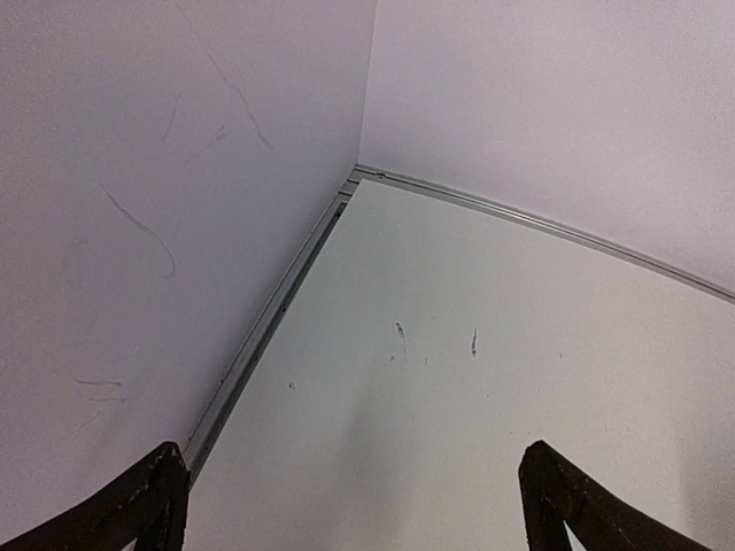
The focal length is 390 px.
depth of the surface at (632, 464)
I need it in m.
0.232

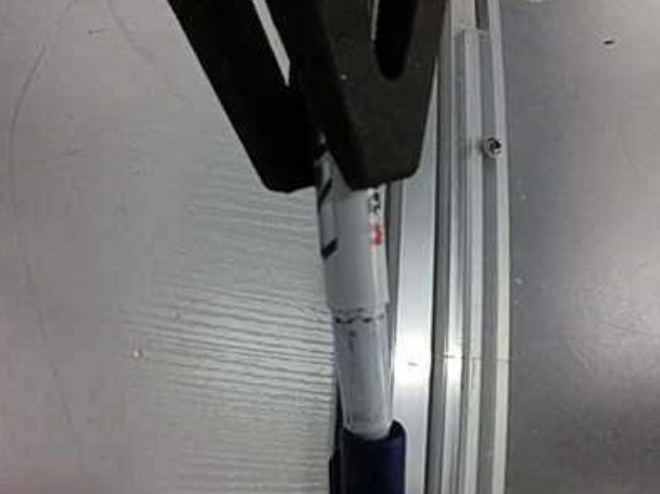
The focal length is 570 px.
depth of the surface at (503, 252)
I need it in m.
0.305

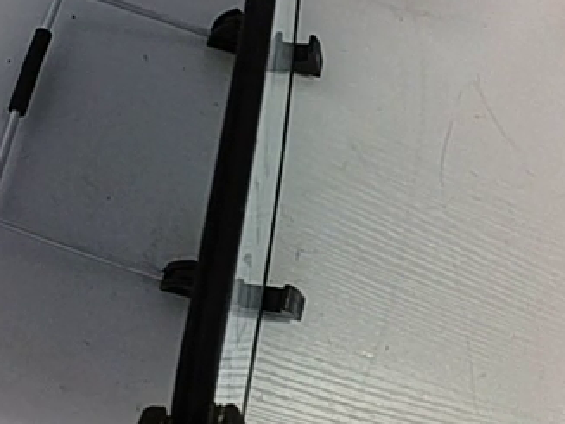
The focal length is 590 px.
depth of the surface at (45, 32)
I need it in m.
0.323

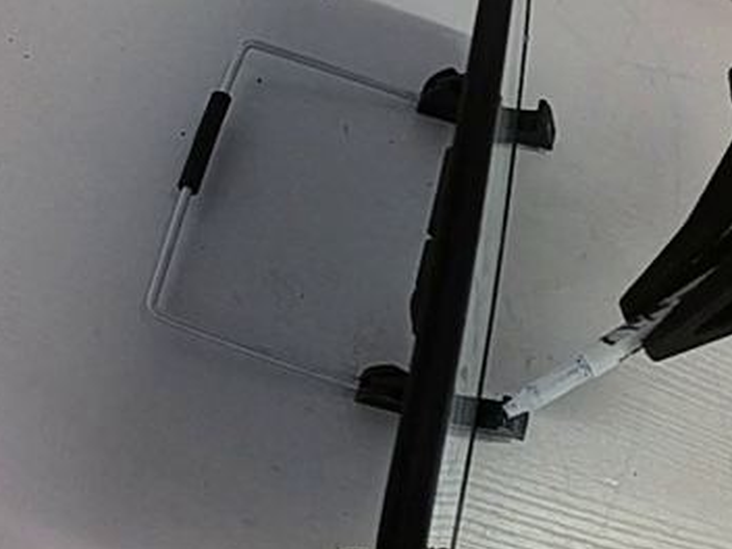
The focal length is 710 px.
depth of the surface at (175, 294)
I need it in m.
0.312

